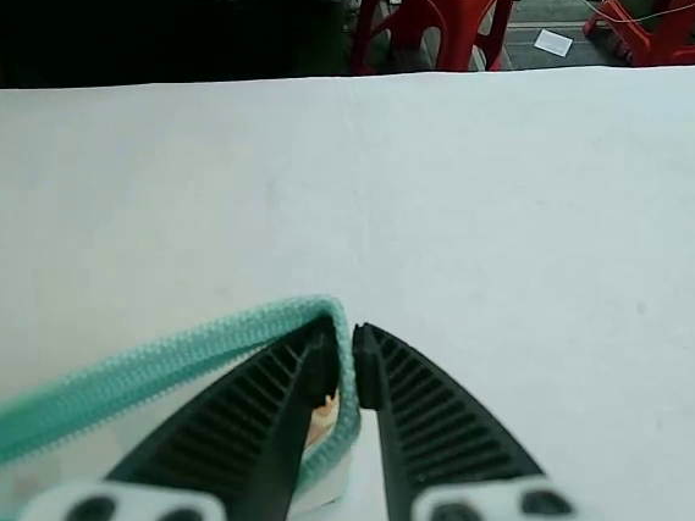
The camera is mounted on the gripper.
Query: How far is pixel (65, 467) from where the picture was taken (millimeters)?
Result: 261 millimeters
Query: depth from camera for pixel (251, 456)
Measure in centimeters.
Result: 9.4 centimeters
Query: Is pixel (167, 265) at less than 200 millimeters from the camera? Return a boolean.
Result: false
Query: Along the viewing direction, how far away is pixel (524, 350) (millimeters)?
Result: 295 millimeters
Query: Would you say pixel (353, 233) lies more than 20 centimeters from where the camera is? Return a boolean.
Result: true
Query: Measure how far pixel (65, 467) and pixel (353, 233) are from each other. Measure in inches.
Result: 7.1 inches
